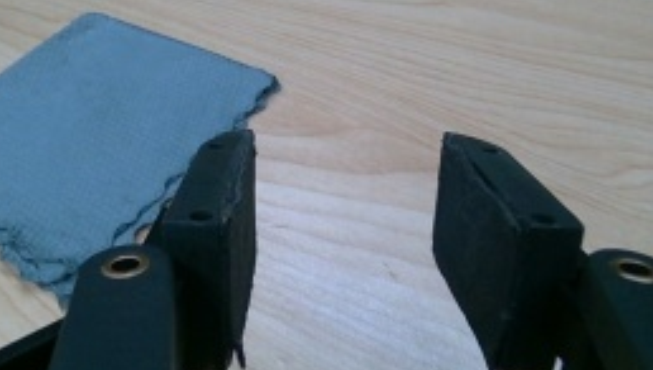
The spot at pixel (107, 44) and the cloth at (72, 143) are 6.6 cm apart.
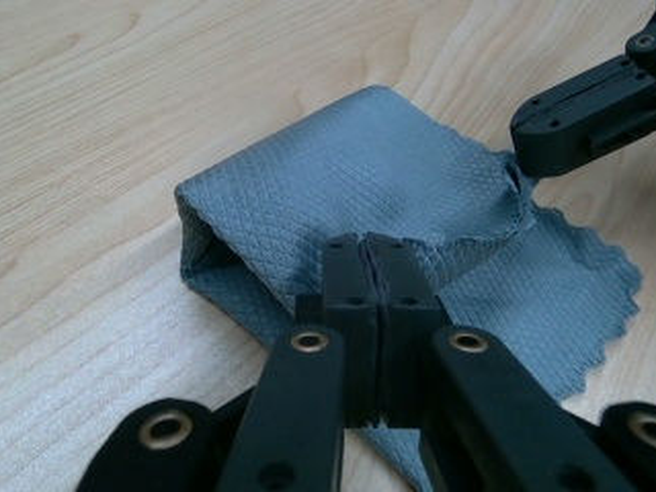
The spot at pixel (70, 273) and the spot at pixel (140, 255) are 2.1 cm apart.
